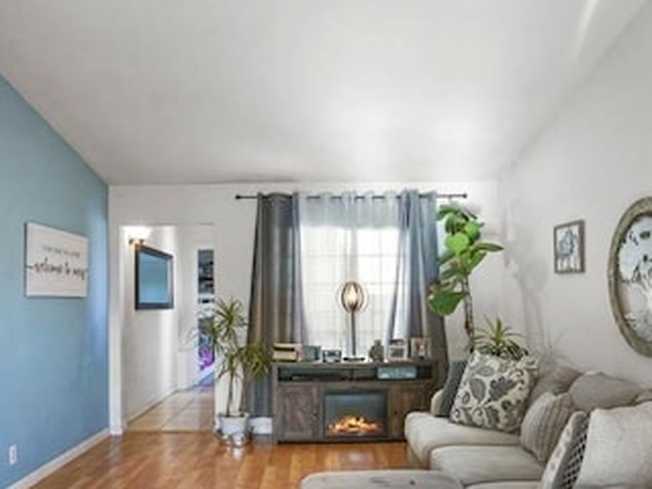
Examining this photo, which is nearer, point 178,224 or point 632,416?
point 632,416

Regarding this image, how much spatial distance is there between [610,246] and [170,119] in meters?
3.09

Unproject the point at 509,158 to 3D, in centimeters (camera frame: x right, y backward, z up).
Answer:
(155, -530, 71)

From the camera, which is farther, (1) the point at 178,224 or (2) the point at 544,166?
(1) the point at 178,224

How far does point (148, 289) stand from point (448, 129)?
3.70 meters

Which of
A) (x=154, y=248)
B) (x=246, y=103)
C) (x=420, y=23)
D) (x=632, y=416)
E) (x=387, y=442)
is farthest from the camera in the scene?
(x=154, y=248)

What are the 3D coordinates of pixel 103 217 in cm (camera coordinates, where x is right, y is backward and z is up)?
(-202, -576, 22)

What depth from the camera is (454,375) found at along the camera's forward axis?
13.8 feet

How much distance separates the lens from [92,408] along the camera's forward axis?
5.29 m

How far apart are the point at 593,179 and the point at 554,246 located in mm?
739

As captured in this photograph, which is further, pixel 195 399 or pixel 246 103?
pixel 195 399

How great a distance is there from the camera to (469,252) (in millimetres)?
5105

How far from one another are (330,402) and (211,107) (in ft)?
8.42

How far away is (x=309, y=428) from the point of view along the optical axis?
5216 millimetres

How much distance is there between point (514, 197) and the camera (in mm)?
5386

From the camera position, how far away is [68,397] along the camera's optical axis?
15.7ft

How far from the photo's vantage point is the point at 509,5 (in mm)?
3385

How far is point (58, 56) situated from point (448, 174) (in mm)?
3260

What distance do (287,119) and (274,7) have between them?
125 centimetres

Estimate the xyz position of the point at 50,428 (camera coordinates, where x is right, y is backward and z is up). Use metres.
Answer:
(-1.99, -4.43, -1.33)

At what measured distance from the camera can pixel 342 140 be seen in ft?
16.3

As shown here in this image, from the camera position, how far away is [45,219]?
456cm

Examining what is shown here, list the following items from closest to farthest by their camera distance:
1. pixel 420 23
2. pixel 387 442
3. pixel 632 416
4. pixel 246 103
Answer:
pixel 632 416, pixel 420 23, pixel 246 103, pixel 387 442
